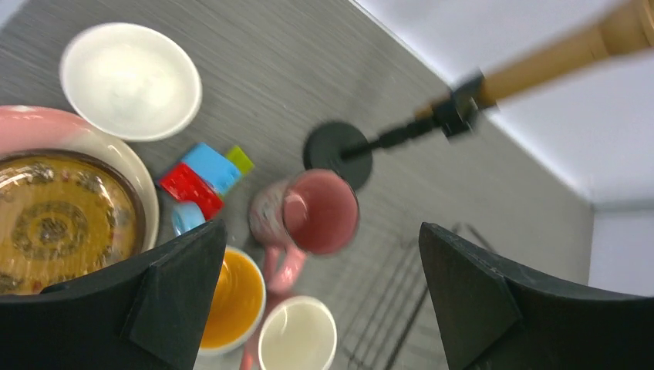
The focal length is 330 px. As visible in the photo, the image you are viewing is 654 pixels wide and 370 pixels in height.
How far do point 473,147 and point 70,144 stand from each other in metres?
0.628

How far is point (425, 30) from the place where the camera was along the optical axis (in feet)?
1.854

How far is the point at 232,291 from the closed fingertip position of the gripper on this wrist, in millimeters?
203

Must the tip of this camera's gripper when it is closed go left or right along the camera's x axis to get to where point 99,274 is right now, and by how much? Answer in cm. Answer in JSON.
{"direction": "left", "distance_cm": 5.5}

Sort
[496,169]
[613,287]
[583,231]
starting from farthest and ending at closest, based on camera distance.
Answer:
[583,231], [613,287], [496,169]

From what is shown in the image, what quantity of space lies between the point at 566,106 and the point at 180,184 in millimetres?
662

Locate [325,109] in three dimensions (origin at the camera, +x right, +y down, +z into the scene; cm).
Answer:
(-0.3, -11.1, 49.0)

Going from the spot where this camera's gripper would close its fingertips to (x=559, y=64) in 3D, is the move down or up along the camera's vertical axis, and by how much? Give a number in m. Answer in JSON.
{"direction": "up", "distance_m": 0.115}

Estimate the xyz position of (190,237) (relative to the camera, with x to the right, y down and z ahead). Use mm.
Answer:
(-48, 18, 117)

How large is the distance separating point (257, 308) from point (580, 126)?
684 millimetres

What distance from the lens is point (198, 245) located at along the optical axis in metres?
0.118

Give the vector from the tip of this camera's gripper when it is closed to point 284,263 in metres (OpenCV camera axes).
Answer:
(-0.037, 0.055, 0.165)

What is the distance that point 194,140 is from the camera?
394 mm

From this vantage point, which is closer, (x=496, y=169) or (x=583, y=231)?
(x=496, y=169)

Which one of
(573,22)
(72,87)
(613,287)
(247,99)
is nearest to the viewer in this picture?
(72,87)

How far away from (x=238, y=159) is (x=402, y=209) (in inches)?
10.82

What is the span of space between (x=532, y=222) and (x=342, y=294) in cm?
49.0

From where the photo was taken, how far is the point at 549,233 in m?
0.735

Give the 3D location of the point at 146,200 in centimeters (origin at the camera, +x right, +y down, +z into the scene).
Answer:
(-18.8, 1.6, 34.6)

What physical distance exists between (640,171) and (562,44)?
642 mm

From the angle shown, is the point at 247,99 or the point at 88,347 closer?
the point at 88,347

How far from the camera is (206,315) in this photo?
0.125 metres

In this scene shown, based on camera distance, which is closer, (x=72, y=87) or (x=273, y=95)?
(x=72, y=87)

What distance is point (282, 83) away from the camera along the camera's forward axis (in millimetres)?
461

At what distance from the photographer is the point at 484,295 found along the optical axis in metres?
0.087

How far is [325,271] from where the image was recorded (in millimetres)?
455

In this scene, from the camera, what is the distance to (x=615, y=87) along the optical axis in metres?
0.538
